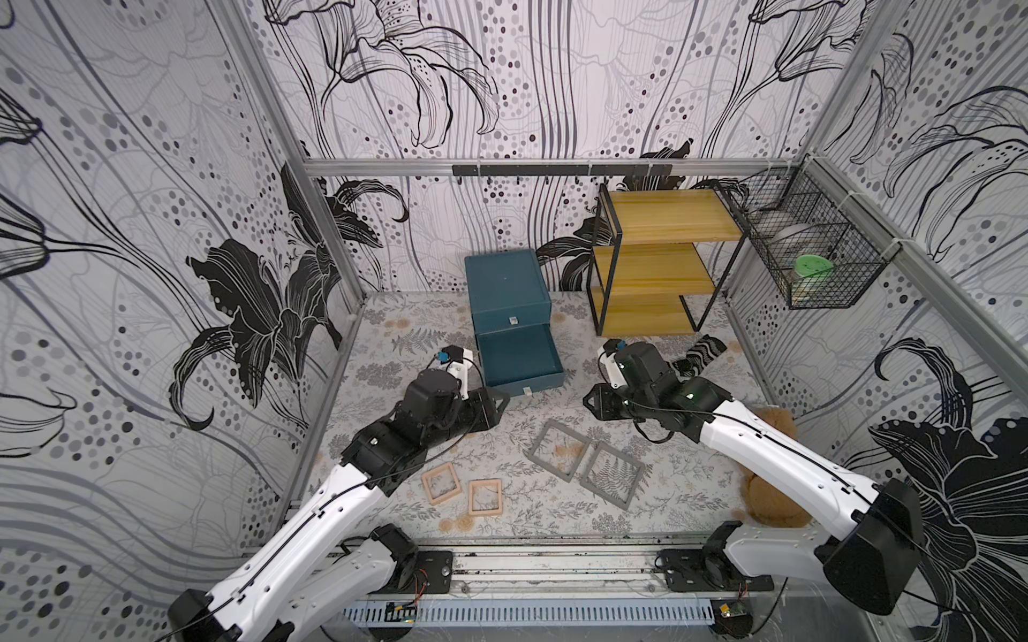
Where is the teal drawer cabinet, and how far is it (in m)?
(495, 280), 0.966 m
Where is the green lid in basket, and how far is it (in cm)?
(805, 265), 80.5 cm
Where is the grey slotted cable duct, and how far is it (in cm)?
(648, 612), 71.1 cm
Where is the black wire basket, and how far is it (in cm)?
(814, 244), 91.1 cm
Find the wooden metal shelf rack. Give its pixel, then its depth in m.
(645, 257), 1.075 m
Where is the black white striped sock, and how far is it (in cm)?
(706, 347), 107.1 cm
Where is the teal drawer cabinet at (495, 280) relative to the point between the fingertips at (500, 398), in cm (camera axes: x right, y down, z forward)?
-2.8, -24.9, 24.1
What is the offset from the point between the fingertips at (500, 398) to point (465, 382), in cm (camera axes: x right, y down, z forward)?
-5.3, -4.1, -8.4
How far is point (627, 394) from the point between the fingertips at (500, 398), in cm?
22.8
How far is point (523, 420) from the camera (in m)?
0.96
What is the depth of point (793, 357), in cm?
100.4
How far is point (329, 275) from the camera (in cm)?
111.1
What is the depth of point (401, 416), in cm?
53.6
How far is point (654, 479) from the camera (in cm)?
87.0
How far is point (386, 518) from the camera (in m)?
0.82
